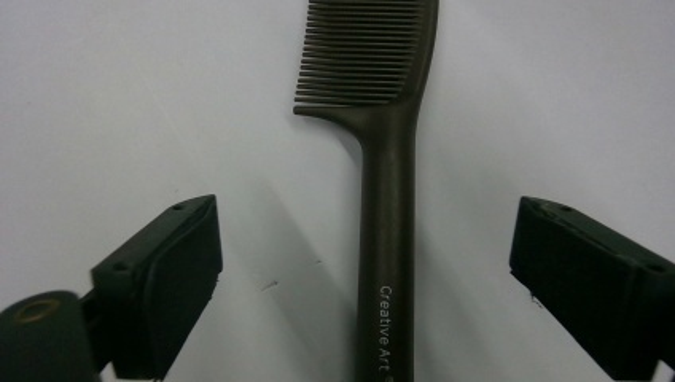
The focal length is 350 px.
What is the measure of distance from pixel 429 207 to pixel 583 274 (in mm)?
63

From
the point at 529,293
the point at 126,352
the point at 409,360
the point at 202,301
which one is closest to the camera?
the point at 126,352

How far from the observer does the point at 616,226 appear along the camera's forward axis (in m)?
0.134

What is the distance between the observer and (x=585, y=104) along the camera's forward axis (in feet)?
0.461

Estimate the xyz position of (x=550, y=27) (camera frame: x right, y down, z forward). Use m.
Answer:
(0.090, -0.069, 0.145)

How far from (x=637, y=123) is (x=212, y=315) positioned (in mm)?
183

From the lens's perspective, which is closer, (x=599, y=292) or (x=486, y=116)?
(x=599, y=292)

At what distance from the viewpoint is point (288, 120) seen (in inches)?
5.28

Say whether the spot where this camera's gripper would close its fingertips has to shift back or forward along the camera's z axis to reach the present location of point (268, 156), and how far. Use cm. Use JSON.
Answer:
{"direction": "forward", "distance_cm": 1.9}

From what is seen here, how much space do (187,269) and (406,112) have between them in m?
0.089

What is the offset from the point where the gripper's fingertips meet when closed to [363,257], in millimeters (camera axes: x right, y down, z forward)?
(0, 15, 2)

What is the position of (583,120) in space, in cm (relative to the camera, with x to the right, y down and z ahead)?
(10.0, -2.9, 14.0)

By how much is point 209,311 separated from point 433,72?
0.125 meters

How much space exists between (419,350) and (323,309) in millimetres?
37

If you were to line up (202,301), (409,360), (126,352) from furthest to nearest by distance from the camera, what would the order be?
(409,360), (202,301), (126,352)

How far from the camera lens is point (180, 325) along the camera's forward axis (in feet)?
0.234

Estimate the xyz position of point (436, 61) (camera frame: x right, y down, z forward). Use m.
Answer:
(0.041, -0.053, 0.140)

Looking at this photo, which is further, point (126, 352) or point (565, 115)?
point (565, 115)

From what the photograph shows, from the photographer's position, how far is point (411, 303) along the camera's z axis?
0.364ft

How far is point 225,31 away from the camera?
138 millimetres

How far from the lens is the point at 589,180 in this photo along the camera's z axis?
13.6 cm

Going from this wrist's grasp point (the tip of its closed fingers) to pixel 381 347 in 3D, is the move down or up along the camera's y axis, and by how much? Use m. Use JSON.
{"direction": "down", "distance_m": 0.042}

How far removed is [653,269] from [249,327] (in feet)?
0.368

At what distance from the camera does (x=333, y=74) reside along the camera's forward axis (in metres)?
0.129

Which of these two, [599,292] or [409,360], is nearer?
[599,292]

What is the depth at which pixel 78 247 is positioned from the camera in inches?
4.88

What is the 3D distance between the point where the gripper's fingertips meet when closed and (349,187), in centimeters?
2.1
